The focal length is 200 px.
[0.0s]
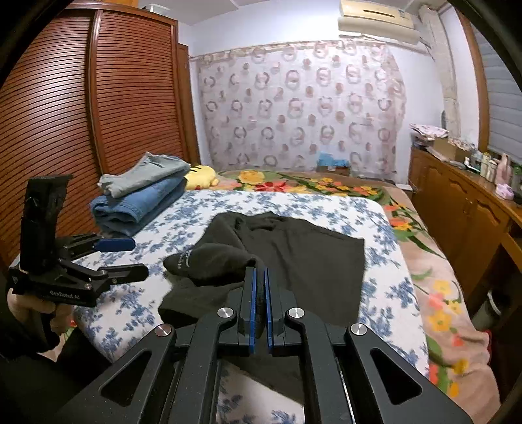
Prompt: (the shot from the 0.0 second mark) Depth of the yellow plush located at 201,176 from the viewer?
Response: 1.23 m

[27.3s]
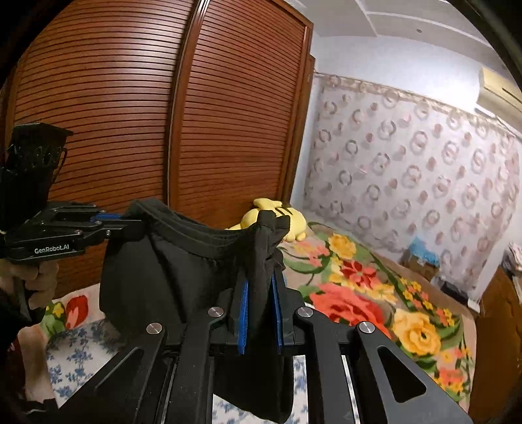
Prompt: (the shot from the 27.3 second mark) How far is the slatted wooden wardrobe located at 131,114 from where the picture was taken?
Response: 0.51 m

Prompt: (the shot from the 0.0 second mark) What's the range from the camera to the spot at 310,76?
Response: 1.58 m

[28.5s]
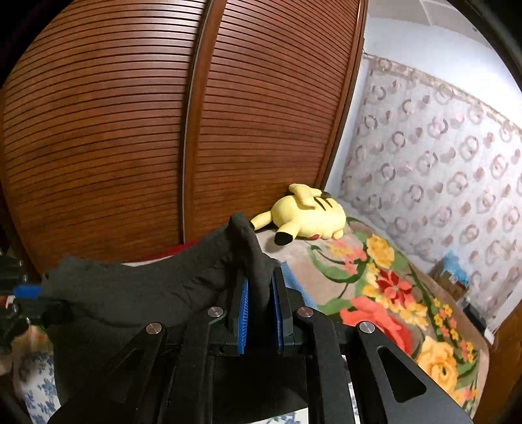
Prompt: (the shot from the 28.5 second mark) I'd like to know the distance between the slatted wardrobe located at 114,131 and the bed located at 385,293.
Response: 1.12 m

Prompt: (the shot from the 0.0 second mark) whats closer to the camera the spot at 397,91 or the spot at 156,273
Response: the spot at 156,273

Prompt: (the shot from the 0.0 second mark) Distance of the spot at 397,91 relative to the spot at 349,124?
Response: 0.67 m

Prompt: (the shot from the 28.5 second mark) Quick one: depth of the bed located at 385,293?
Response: 0.70 m

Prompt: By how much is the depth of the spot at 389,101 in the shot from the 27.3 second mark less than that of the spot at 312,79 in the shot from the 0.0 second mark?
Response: 0.28 m

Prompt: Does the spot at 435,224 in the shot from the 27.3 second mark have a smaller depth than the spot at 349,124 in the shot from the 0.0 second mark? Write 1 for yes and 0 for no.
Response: 1

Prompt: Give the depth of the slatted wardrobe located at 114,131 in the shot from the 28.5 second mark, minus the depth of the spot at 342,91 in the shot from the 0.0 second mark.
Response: -1.12 m

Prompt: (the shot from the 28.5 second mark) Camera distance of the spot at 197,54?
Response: 0.42 m

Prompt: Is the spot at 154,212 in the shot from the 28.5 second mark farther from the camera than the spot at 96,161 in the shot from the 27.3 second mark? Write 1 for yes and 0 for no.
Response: 1

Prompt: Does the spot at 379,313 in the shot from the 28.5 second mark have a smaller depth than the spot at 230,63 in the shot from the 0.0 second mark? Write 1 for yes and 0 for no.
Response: 1

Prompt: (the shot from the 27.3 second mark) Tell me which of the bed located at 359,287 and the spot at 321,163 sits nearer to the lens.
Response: the bed located at 359,287

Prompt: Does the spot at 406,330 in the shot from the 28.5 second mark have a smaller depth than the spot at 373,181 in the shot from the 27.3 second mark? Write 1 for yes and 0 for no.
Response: 1

